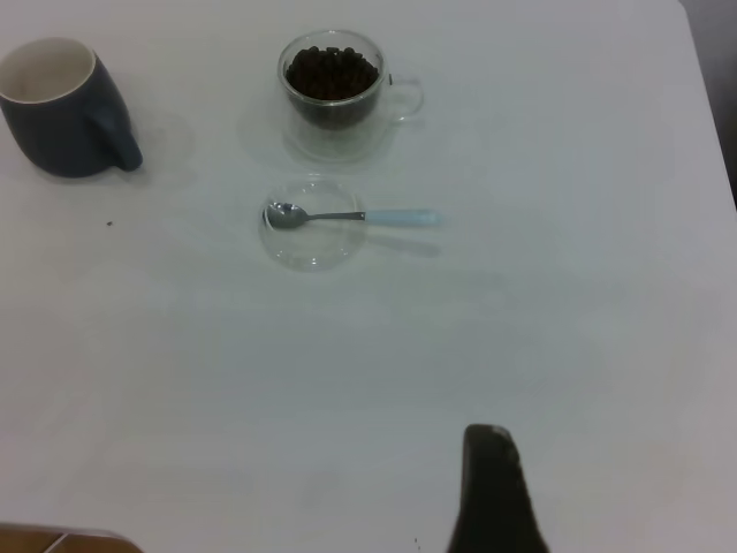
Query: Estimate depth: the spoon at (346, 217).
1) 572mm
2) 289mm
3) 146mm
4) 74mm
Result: 1
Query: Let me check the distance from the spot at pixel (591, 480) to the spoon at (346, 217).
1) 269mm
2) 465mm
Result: 1
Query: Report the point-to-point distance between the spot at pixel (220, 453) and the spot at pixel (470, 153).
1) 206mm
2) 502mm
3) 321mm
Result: 3
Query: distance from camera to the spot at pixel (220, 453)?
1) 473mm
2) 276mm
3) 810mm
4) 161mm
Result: 1
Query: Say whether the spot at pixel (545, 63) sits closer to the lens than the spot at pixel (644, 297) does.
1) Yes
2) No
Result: 2
